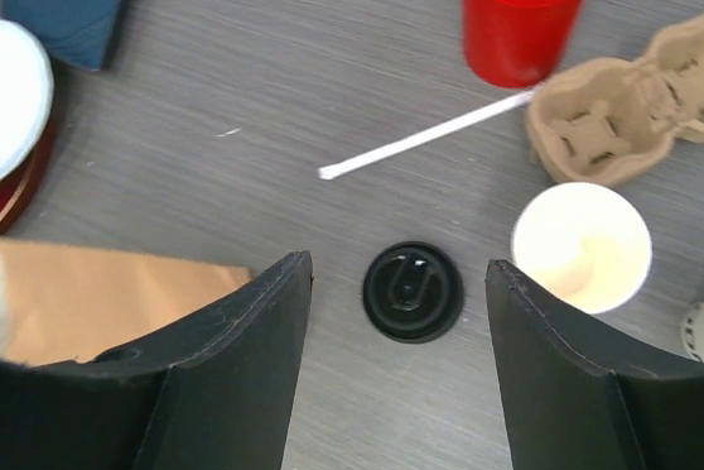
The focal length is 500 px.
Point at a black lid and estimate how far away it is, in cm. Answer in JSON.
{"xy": [413, 282], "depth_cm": 41.9}
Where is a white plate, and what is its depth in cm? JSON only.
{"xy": [27, 76], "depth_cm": 52.2}
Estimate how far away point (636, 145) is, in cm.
43.4
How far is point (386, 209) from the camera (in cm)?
48.4
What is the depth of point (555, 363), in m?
0.083
